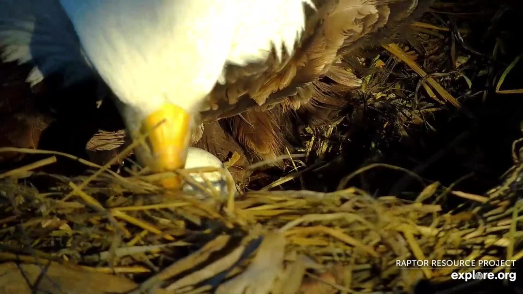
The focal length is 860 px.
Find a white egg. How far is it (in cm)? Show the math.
Position in the image: (204, 162)
Endpoints: (188, 149), (226, 194)
Size in pixels = √((226 − 188)² + (194 − 149)²) = 59 px
Actual size ≈ 5.3 cm
Distance = focal length × actual size / size in pixels = 860 × 5.3 / 59 = 77.3 cm
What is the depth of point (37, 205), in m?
0.636
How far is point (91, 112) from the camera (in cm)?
82.1
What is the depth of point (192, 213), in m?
0.637
